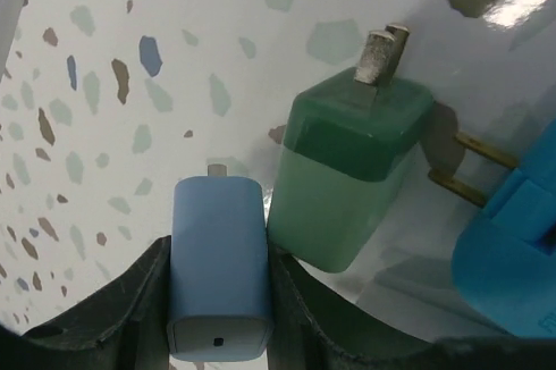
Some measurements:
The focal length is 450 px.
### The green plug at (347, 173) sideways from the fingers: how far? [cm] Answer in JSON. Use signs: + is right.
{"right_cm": 3.1}

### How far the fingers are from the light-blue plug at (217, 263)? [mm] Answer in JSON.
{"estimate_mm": 25}

